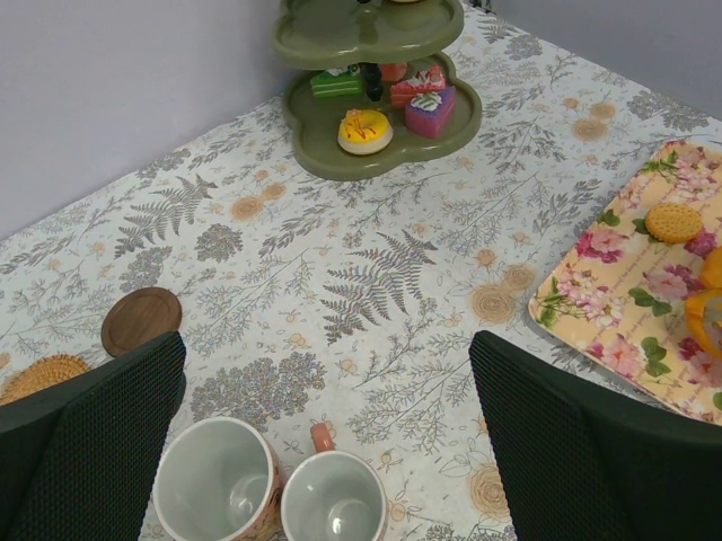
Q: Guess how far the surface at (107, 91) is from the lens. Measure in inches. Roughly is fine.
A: 23 in
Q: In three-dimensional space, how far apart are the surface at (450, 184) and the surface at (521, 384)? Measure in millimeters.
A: 485 mm
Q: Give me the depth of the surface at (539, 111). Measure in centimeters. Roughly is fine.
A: 63 cm
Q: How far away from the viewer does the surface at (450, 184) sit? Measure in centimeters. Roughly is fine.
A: 58 cm
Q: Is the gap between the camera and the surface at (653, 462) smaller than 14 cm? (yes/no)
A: Yes
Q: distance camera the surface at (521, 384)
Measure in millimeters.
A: 113 mm
